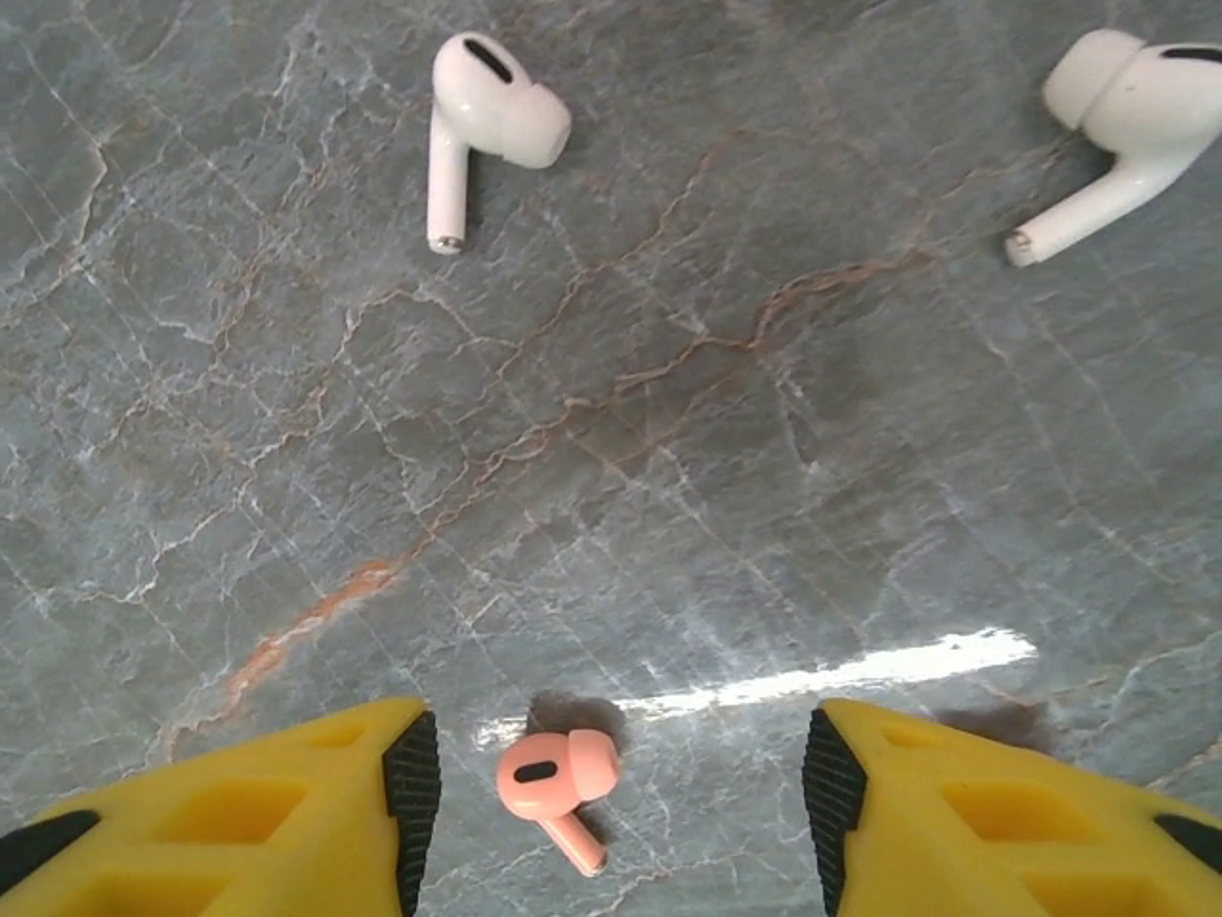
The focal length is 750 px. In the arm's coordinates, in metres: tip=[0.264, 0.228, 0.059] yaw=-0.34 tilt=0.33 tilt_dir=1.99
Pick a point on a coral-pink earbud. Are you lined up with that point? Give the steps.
Coral-pink earbud: at (548, 772)
Spot straight below the gripper: (678, 594)
Offset right in the picture ≈ -0.022 m
Offset up in the picture ≈ -0.032 m
Picture right, in the arm's axes = (cos(yaw), sin(yaw)) = (cos(-0.34), sin(-0.34)) = (0.943, -0.333)
Picture up, in the arm's axes = (-sin(yaw), cos(yaw)) = (0.333, 0.943)
Move = offset right · picture right + offset up · picture up = -0.022 · (0.943, -0.333) + (-0.032) · (0.333, 0.943) = (-0.031, -0.023) m
New position = tip + move = (0.264, 0.228) + (-0.031, -0.023) = (0.233, 0.205) m
Distance to move = √((-0.031)² + (-0.023)²) = 0.039 m
Lined up (within 0.02 m)? 0.039 ≥ 0.02, so no
